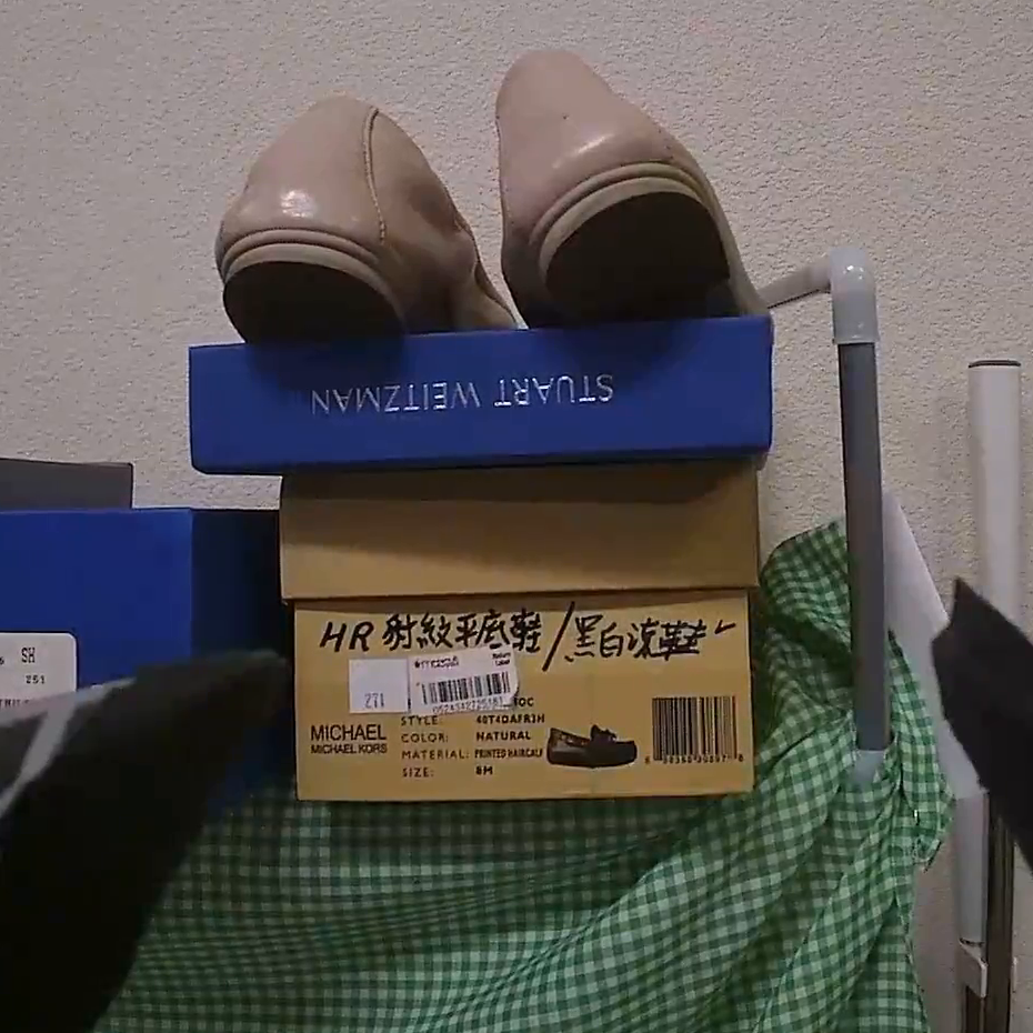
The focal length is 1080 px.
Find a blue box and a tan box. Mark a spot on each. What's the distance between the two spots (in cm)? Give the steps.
Blue box: at (611, 388), depth ~ 29.2 cm
Tan box: at (502, 694), depth ~ 32.4 cm
Gap across the image ~ 9.8 cm
Depth gap = 32.4 - 29.2 = 3.2 cm
Total distance = sqrt(gap across the image**2 + depth gap**2) = sqrt(9.8**2 + 3.2**2) = 10.3 cm
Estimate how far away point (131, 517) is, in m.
0.287
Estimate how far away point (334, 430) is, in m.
0.302
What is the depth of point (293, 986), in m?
0.351
